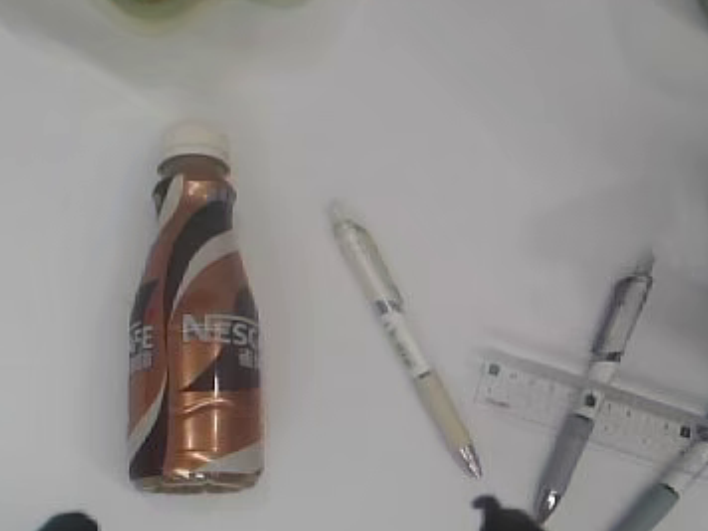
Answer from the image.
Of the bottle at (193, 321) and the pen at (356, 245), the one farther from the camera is the pen.
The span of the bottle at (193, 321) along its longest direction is sixteen centimetres.
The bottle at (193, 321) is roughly five centimetres across.
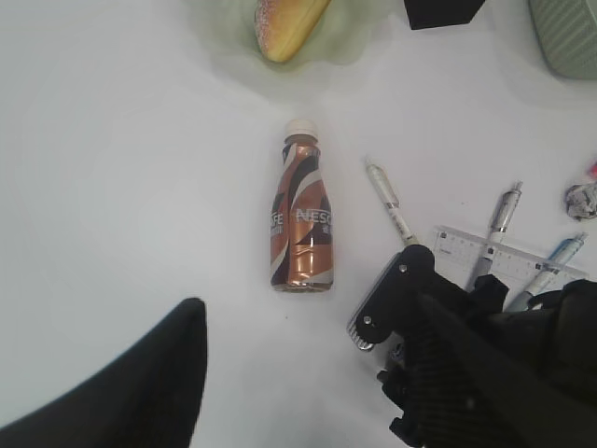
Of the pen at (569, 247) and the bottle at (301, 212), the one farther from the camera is the pen.
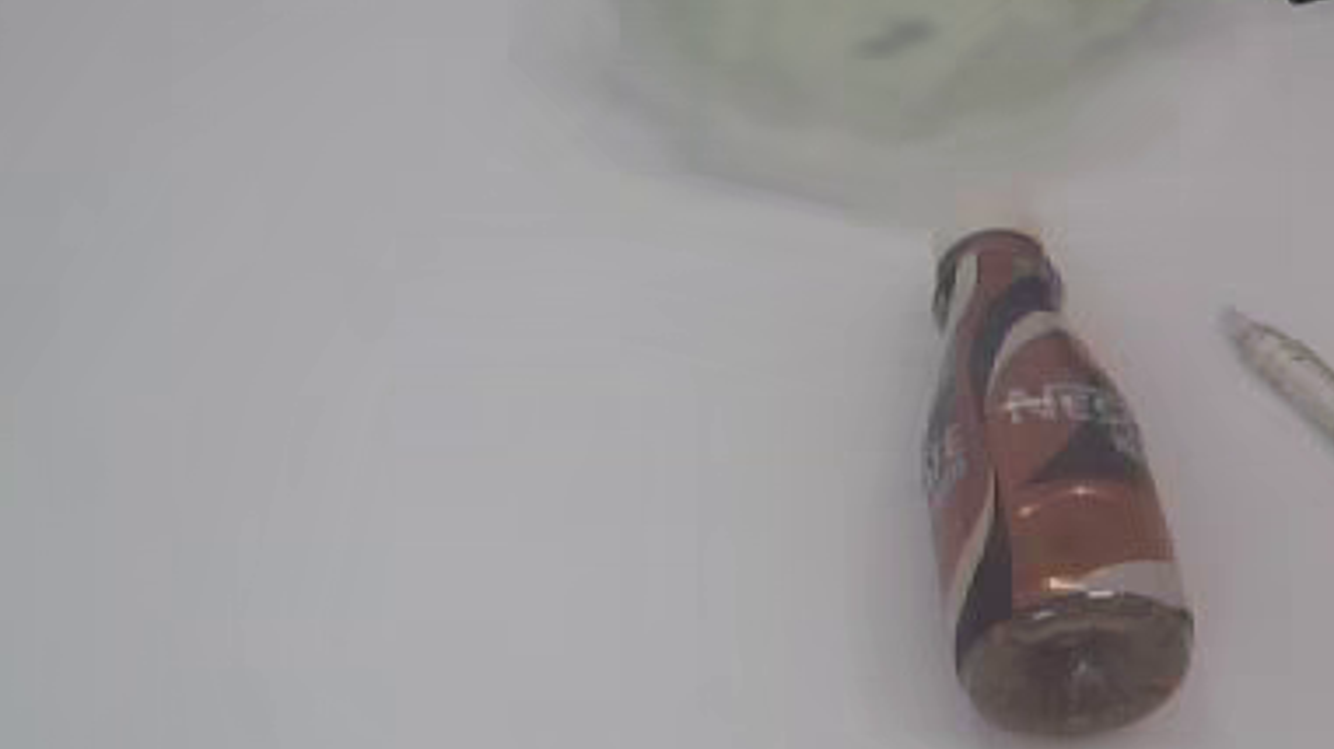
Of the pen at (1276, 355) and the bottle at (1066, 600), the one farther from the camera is the pen.
